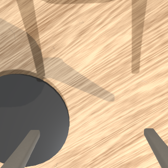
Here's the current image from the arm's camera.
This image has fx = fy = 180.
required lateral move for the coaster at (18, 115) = left
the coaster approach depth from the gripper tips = 3.3 cm
